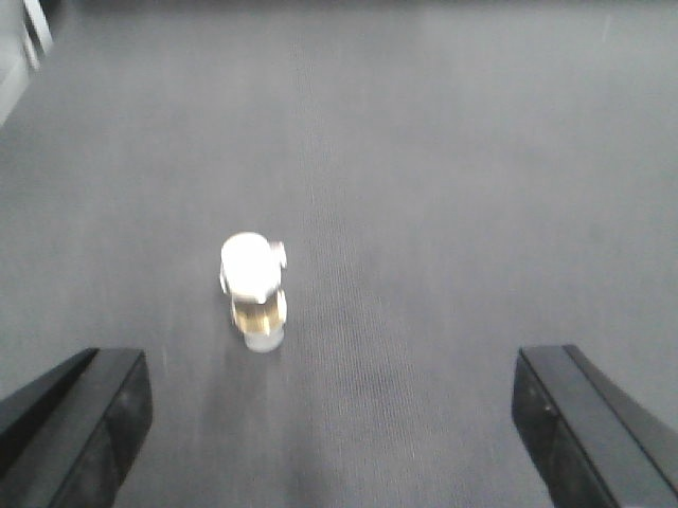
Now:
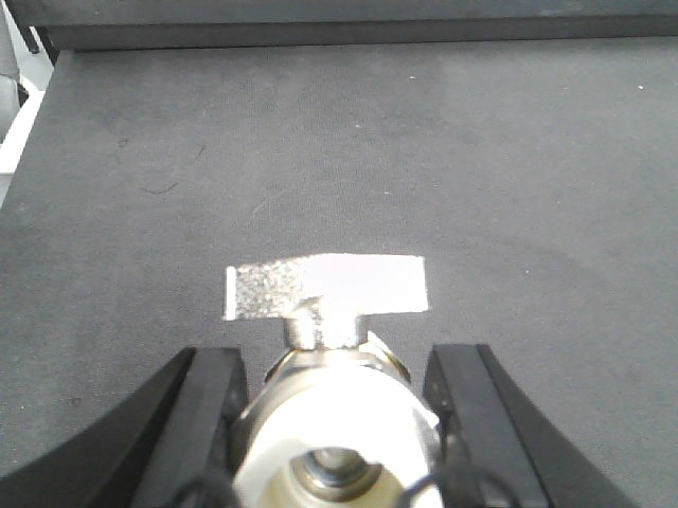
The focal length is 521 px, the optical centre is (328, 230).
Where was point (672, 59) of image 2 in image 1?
[633, 13]
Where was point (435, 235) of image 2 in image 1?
[409, 132]
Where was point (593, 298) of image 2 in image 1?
[558, 178]
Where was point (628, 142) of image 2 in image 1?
[592, 69]
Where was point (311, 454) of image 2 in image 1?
out of view
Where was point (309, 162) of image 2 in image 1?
[293, 79]
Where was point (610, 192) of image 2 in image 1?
[575, 103]
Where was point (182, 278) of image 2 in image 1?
[167, 159]
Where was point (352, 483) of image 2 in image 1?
out of view
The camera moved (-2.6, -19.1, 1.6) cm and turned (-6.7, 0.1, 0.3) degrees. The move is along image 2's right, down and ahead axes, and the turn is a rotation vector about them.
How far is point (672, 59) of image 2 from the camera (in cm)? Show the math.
In image 1: (633, 13)
Lens distortion: small
Corrected for the turn = (633, 13) rotated by (6.7, -0.1, -0.3) degrees = (648, -64)
Shift in y = -64 - 59 = -123 px
Pixels from centre = -64 - 230 = -294 px
Depth = (focal length * move down - pixels from centre * move ahead) / shift = (521 * (-19.1) - (-294) * 1.6) / (-123) = (-9951.1 - (-470.4)) / (-123) = -9480.7 / (-123) = 77.1 cm
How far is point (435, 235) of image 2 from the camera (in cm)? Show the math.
In image 1: (409, 132)
Lens distortion: small
Corrected for the turn = (409, 132) rotated by (6.7, -0.1, -0.3) degrees = (410, 67)
Shift in y = 67 - 235 = -168 px
Pixels from centre = 67 - 230 = -163 px
Depth = (focal length * move down - pixels from centre * move ahead) / shift = (521 * (-19.1) - (-163) * 1.6) / (-168) = (-9951.1 - (-260.8)) / (-168) = -9690.3 / (-168) = 57.7 cm
